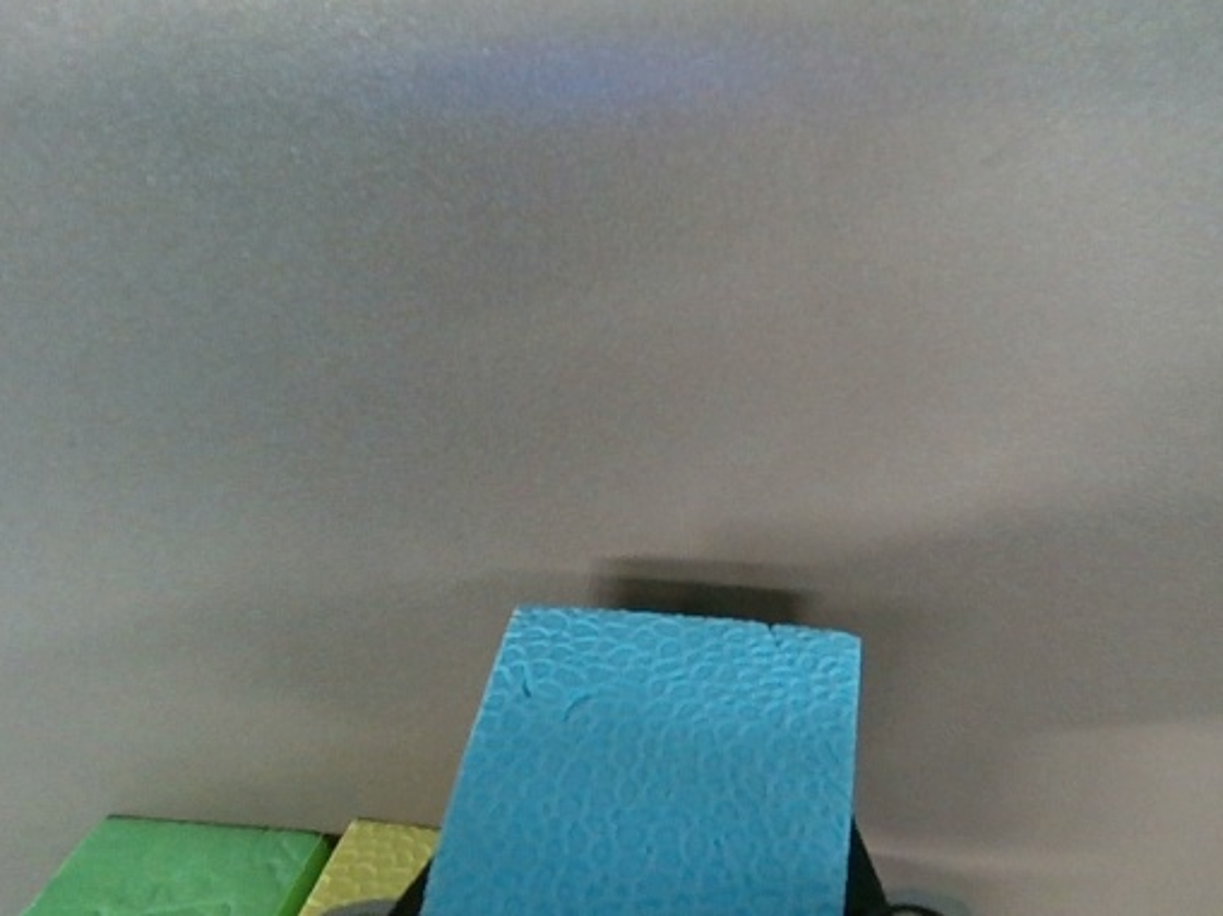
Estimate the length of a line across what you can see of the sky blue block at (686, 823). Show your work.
Real span ≈ 5.4 cm
Opposite edges: (448, 811), (846, 832)
Span in the image = √((846 − 448)² + (832 − 811)²) = 399 px
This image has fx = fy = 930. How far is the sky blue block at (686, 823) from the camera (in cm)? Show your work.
Depth = focal length × real span / span in the image = 930 × 5.4 / 399 = 12.6 cm
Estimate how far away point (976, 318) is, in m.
0.145
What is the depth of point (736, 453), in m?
0.161
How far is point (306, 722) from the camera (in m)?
0.207
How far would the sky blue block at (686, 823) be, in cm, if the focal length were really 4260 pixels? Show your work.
Depth = focal length × real span / span in the image = 4260 × 5.4 / 399 = 57.7 cm
